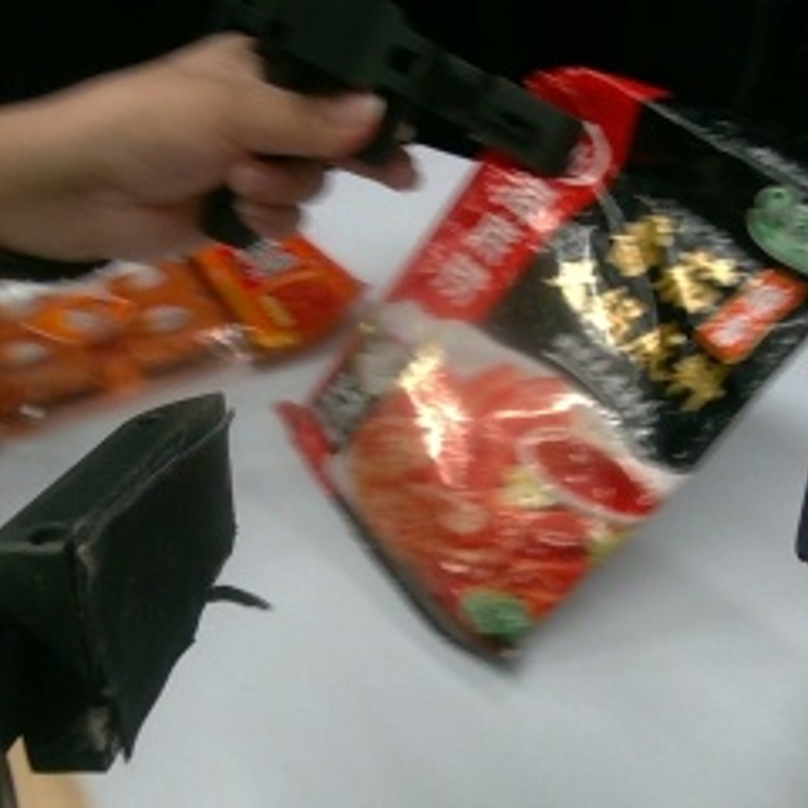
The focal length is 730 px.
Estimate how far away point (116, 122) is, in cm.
25.6
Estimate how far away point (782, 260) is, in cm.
23.3
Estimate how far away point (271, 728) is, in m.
0.25
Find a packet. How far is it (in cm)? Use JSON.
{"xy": [611, 294], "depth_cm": 26.5}
